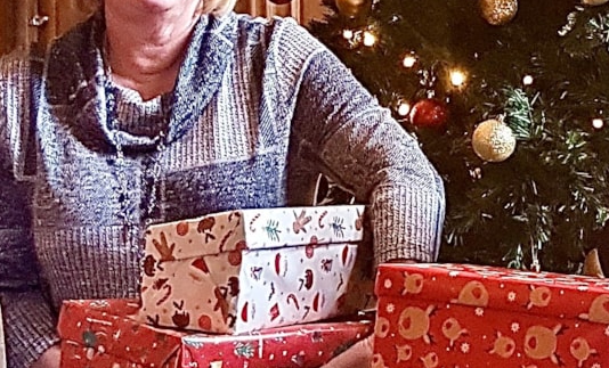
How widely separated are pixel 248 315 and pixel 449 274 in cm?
23

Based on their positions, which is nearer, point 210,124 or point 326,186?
point 210,124

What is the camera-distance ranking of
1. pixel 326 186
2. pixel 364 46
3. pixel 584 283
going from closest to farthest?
pixel 584 283 < pixel 326 186 < pixel 364 46

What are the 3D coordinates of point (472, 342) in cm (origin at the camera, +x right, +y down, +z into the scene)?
(16, 15, 136)

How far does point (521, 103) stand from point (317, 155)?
0.58 m

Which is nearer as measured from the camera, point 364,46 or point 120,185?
point 120,185

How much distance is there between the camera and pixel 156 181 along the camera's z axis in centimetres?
165

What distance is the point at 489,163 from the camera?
88.0 inches

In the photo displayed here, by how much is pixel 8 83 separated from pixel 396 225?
0.50 m

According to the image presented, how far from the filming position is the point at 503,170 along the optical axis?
7.27ft

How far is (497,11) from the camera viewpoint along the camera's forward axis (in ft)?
7.17

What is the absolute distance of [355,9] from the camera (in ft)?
7.79

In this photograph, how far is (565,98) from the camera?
221cm

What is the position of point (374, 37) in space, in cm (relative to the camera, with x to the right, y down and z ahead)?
(11, -24, 235)

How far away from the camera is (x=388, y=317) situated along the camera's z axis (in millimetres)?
1423

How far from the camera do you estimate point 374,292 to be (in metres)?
1.58

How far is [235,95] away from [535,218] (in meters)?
0.68

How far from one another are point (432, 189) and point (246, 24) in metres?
0.32

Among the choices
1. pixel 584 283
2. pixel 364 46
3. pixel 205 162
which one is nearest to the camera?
pixel 584 283

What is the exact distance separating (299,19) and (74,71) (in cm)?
383

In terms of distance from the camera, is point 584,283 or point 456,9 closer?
point 584,283

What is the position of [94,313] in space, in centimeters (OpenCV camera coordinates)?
(-23, 14, 158)

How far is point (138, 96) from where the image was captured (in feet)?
5.56
